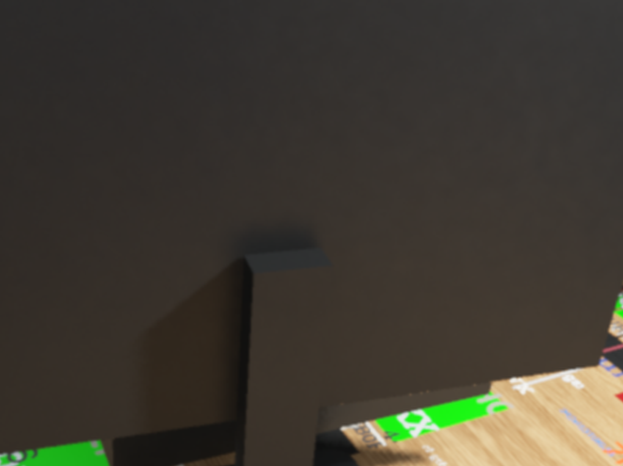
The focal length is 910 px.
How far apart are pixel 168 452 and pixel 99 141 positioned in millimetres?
370

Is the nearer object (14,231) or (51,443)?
(14,231)

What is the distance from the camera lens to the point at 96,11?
0.508 metres

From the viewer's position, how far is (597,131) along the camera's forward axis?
660 mm

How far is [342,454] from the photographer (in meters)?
0.842

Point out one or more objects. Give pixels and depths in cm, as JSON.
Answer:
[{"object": "monitor", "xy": [203, 184], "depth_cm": 57.9}]

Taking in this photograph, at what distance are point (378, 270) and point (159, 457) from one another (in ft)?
0.980

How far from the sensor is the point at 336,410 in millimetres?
876

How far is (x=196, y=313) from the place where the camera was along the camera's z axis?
62.3 centimetres

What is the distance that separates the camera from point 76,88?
1.721 ft

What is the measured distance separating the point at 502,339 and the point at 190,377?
0.833 feet

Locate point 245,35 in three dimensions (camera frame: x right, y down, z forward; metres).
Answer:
(-0.039, -0.117, 0.543)

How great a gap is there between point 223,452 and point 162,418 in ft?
0.653

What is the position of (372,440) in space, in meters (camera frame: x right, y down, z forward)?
(0.059, 0.201, 0.878)

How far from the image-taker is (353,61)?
57.3 centimetres

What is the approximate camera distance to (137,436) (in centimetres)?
79.0
